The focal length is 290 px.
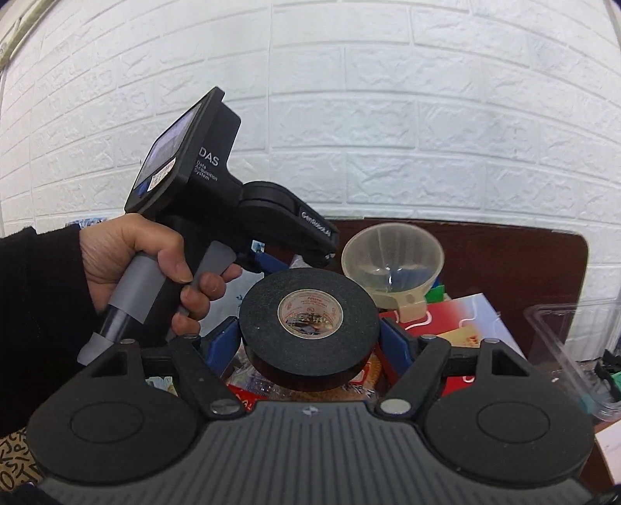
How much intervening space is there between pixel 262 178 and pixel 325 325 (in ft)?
0.986

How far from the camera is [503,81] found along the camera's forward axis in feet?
0.945

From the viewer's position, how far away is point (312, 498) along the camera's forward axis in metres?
0.033

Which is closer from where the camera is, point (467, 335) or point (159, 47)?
point (467, 335)

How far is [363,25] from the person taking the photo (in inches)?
11.79

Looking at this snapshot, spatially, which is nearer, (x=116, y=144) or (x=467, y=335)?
(x=467, y=335)

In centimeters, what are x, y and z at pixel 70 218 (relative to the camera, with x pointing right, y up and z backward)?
(-53.4, 8.1, -46.6)

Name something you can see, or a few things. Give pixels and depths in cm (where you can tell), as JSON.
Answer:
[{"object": "black tape roll", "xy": [309, 323], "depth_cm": 13.2}, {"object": "clear funnel", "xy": [392, 264]}]

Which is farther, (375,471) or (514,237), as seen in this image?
(514,237)

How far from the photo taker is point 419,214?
367 mm

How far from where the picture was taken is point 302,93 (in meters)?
0.343

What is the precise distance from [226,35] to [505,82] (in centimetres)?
41.3

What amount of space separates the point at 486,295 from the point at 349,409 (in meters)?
0.361

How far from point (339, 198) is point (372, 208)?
0.045 m

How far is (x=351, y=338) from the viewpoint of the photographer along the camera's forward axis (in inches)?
4.80

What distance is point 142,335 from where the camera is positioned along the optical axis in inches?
5.69

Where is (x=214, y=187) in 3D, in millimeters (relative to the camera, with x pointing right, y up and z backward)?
(-55, 38, -154)

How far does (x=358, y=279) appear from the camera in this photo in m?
0.247
